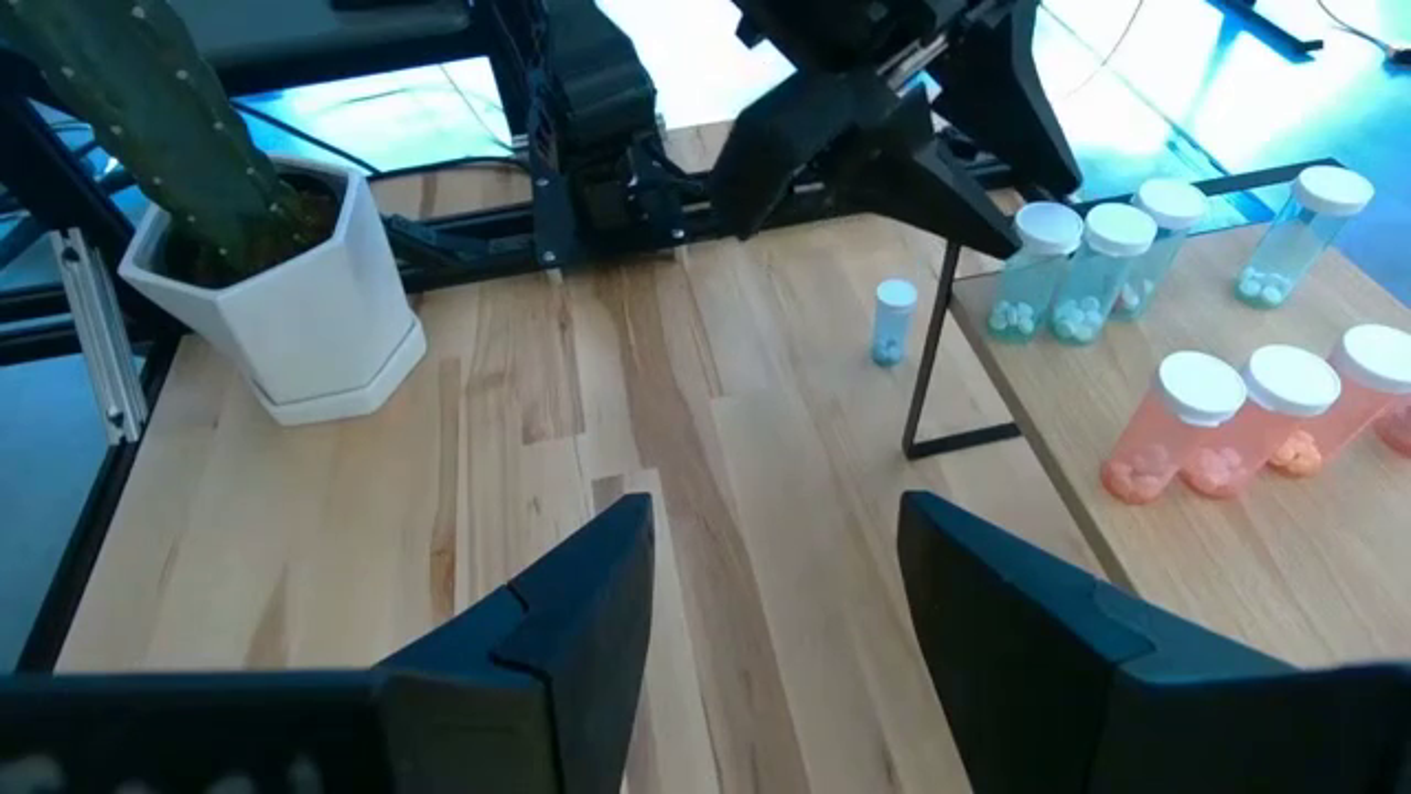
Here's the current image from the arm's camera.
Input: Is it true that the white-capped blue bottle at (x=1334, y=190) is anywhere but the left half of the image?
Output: Yes.
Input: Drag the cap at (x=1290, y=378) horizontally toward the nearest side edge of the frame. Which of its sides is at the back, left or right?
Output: Left.
